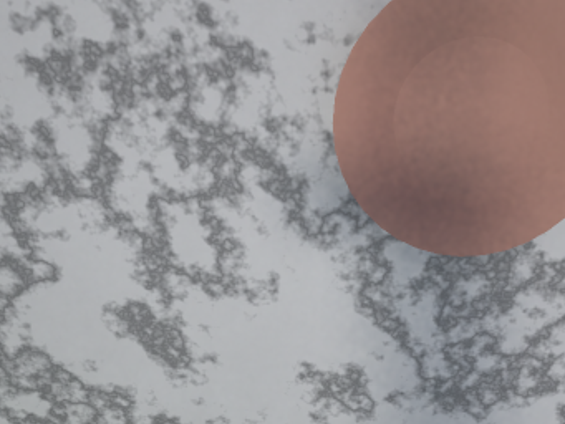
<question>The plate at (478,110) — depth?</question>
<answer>359 millimeters</answer>
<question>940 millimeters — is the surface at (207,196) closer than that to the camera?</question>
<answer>yep</answer>
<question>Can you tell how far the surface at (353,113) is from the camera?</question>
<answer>357 millimeters</answer>
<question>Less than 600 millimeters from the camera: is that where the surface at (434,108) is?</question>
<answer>yep</answer>
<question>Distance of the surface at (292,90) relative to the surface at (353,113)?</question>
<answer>45 millimeters</answer>
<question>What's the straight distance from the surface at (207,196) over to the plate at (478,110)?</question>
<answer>193 millimeters</answer>
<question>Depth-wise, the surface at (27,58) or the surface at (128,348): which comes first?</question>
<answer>the surface at (27,58)</answer>
